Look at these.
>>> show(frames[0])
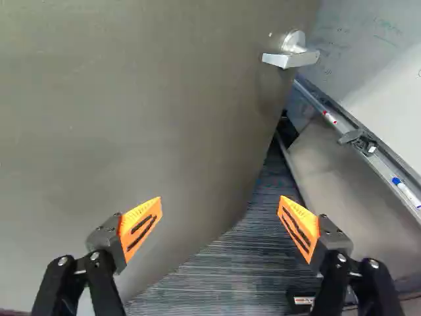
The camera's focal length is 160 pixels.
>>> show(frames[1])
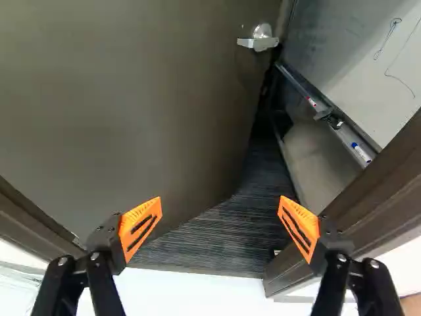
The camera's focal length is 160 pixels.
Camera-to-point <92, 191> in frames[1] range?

0.590 metres

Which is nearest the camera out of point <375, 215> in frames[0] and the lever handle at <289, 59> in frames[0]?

The lever handle at <289, 59> in frames[0]

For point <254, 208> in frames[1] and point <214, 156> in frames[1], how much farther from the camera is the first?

0.415 metres

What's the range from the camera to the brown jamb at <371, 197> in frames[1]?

0.318 metres

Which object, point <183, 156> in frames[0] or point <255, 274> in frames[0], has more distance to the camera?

Point <255, 274> in frames[0]

